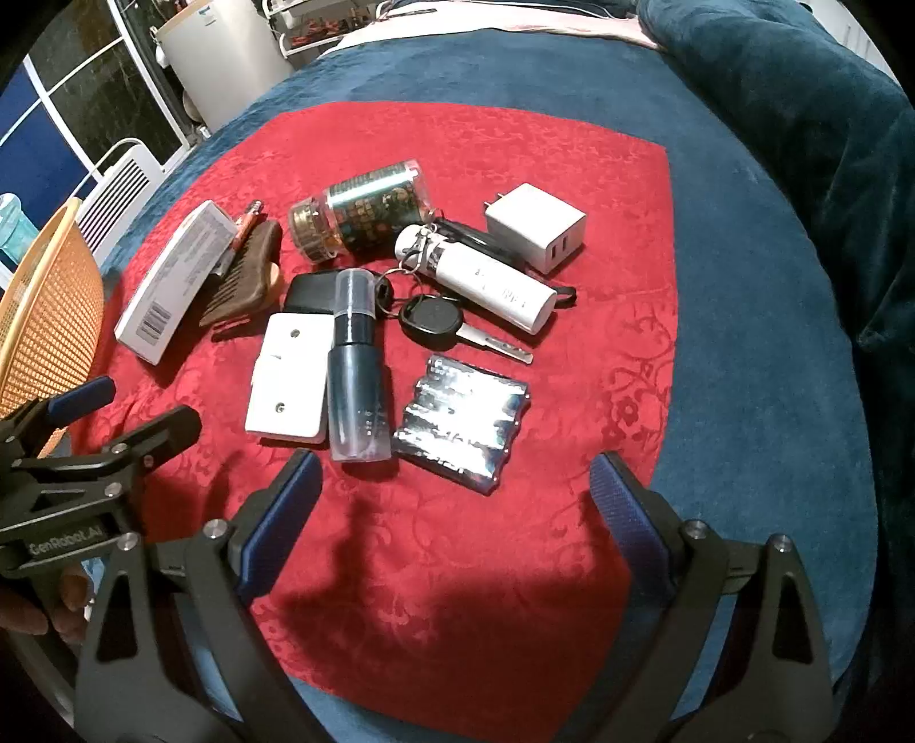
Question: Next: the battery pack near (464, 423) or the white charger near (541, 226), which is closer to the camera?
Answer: The battery pack

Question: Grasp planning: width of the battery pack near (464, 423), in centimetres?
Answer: 4.7 centimetres

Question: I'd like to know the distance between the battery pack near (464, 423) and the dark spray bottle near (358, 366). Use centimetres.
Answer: 5.1 centimetres

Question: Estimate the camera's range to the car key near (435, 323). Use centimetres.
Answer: 16.9 centimetres

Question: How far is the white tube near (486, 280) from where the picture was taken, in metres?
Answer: 0.163 metres

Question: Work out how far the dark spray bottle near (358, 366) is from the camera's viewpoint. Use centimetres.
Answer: 14.7 centimetres

